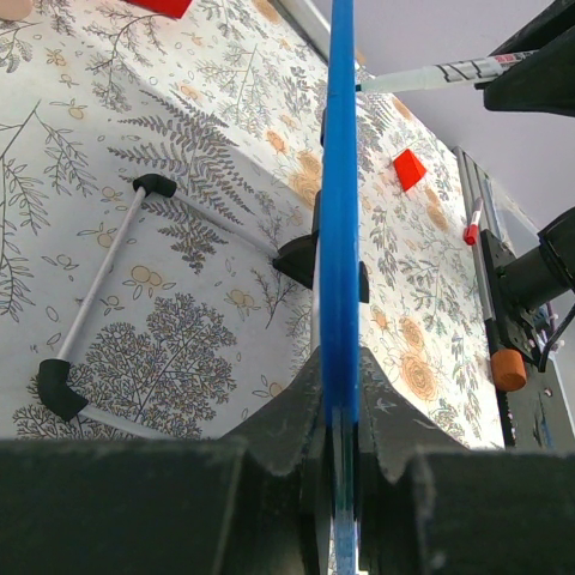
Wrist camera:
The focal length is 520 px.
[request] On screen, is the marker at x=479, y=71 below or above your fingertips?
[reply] In the picture, the marker at x=479, y=71 is above the fingertips.
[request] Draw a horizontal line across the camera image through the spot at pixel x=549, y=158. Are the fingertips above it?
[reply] No.
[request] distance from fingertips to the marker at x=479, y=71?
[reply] 6.2 inches away.
